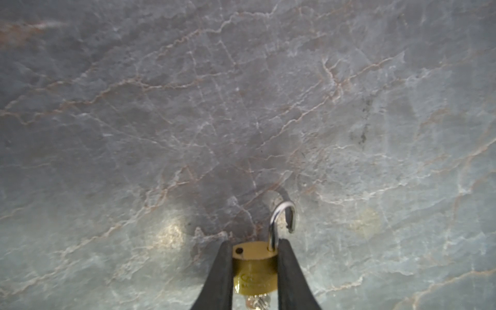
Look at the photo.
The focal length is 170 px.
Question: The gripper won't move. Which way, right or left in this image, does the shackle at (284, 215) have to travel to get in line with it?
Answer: left

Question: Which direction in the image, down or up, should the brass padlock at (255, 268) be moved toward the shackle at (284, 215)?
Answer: up

